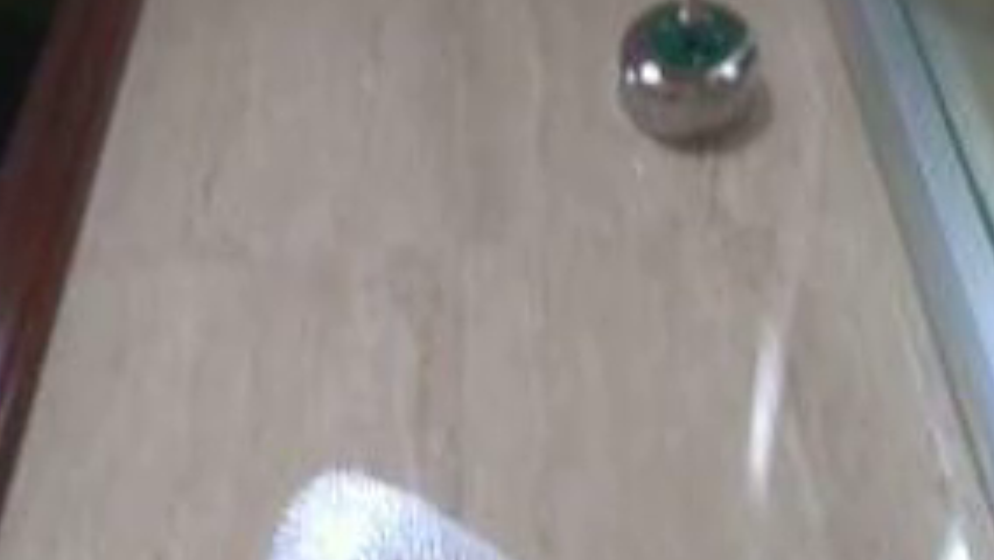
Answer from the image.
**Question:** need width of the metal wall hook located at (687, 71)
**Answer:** 8.8 cm

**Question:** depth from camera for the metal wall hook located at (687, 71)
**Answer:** 72.1 cm

